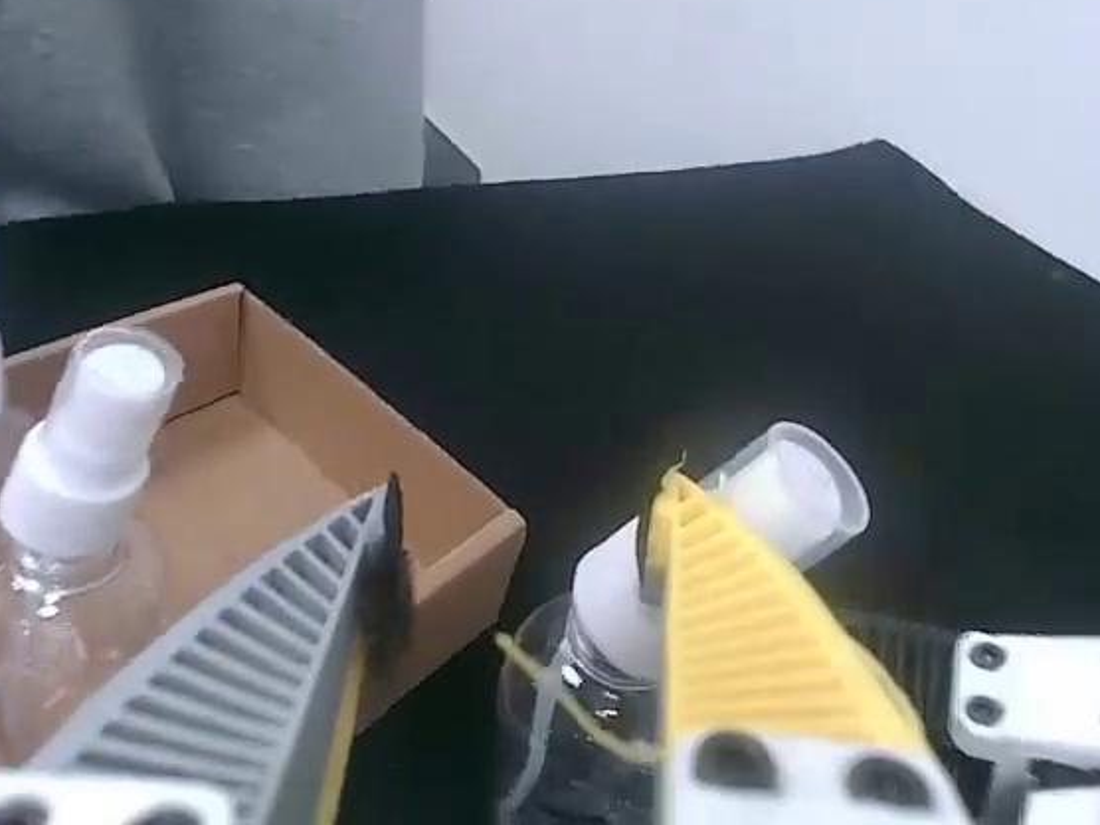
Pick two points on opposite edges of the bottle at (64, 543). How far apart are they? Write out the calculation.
Real size: about 3.1 cm
Opposite edges: (0, 539), (156, 550)
Size in the image = sqrt((156 - 0)^2 + (550 - 539)^2) = 156 px
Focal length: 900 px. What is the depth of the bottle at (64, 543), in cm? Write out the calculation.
Depth = focal length * real size / size in the image = 900 * 3.1 / 156 = 17.9 cm
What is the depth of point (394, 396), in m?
0.384
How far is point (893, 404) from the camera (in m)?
0.434
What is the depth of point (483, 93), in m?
1.078
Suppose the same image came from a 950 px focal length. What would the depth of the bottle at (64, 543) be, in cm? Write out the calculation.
Depth = focal length * real size / size in the image = 950 * 3.1 / 156 = 18.9 cm
